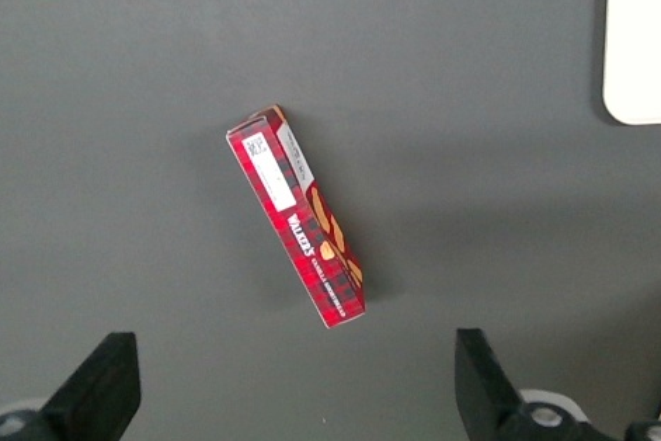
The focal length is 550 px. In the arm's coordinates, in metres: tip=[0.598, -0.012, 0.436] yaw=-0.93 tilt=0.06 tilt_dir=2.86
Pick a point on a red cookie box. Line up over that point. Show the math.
Red cookie box: at (296, 219)
Spot straight below the gripper: (338, 126)
Error right in the picture ≈ -0.038 m
Error up in the picture ≈ -0.076 m
Picture right, in the arm's axes = (cos(yaw), sin(yaw)) = (cos(-0.93), sin(-0.93)) = (0.598, -0.802)
Picture up, in the arm's axes = (-sin(yaw), cos(yaw)) = (0.802, 0.598)
Move = error right × picture right + error up × picture up = -0.038 × (0.598, -0.802) + (-0.076) × (0.802, 0.598) = (-0.084, -0.015) m
Goal = tip + move = (0.598, -0.012) + (-0.084, -0.015) = (0.514, -0.027) m
Distance to move = √((-0.084)² + (-0.015)²) = 0.085 m
Lined up before moving (within 0.02 m)? 0.085 ≥ 0.02, so no
